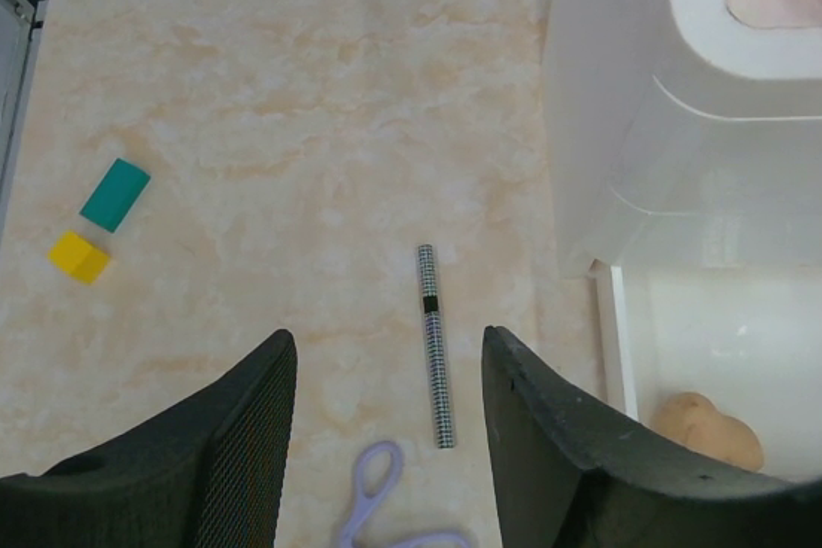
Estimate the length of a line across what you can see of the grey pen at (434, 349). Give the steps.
Real span: about 13.0 cm
Edge pixels: (423, 244), (446, 447)
Span in the image = sqrt((446 - 423)^2 + (447 - 244)^2) = 204 px
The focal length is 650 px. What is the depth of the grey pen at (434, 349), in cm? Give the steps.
Distance = focal length * real span / span in the image = 650 * 13.0 / 204 = 41.4 cm
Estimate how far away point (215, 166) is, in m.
0.47
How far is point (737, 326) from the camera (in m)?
0.38
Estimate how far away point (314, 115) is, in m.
0.47
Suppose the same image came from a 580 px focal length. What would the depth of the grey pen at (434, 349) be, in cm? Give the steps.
Distance = focal length * real span / span in the image = 580 * 13.0 / 204 = 37.0 cm
